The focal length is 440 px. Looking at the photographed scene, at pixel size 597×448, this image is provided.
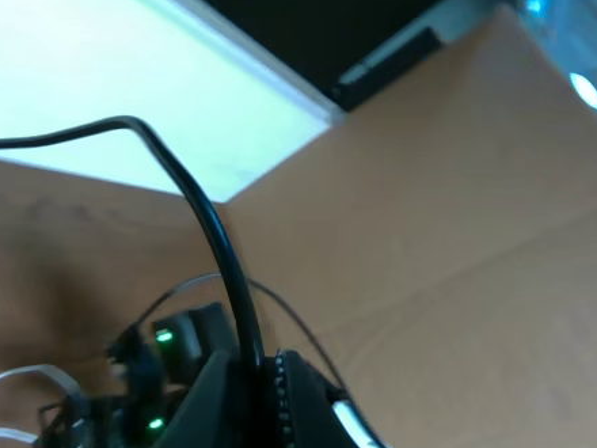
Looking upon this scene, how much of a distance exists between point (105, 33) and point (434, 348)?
0.791 meters

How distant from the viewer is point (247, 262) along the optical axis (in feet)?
3.642

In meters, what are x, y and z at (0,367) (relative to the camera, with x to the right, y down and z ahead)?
(-0.369, 0.178, 0.511)

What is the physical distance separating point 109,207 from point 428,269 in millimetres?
636

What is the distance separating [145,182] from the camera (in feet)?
2.981

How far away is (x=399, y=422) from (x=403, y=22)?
800 millimetres

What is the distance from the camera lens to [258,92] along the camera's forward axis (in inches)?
31.72

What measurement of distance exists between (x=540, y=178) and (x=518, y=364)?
33.4 centimetres

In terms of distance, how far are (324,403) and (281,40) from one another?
2.583 feet

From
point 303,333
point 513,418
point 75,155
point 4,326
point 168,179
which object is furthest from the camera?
point 303,333

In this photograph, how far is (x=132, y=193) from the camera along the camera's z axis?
88.4 centimetres

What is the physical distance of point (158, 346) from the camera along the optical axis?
37.4 cm

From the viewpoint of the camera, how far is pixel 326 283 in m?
1.009

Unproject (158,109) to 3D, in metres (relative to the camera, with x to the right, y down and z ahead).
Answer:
(-0.237, -0.193, 0.721)

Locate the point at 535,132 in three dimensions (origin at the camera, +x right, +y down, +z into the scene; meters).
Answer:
(0.424, -0.166, 0.832)

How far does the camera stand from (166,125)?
0.768 meters

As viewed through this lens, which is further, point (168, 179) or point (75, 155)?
point (168, 179)

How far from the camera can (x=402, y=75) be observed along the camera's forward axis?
0.958 meters

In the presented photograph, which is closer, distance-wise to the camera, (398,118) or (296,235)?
(398,118)

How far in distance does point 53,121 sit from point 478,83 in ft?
2.518

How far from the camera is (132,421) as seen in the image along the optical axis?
0.400 meters

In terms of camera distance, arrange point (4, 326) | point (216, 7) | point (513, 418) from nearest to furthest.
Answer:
point (4, 326), point (216, 7), point (513, 418)
